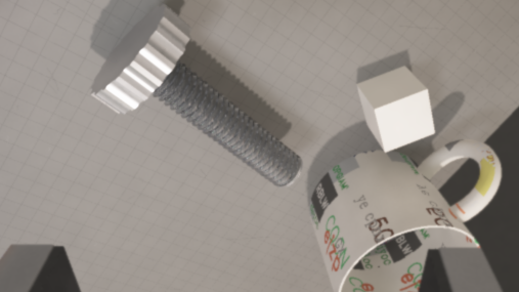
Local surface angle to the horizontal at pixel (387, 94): 90°
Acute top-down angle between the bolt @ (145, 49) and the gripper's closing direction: 47°
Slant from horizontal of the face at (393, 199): 89°
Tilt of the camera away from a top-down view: 35°
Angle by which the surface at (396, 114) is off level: 0°
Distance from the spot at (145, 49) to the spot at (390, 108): 5 inches
